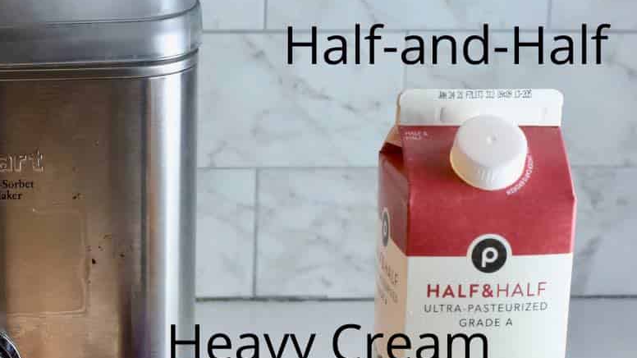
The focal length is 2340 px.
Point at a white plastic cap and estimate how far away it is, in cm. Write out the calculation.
Pixel: (489, 152)
Opposite edges: (453, 140), (524, 163)
Span in the image = √((524 - 453)² + (163 - 140)²) = 75 px
Real span ≈ 3.1 cm
Depth = focal length × real span / span in the image = 2340 × 3.1 / 75 = 96.7 cm
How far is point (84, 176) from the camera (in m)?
1.083
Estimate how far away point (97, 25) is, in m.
1.061
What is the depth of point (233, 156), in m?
1.464
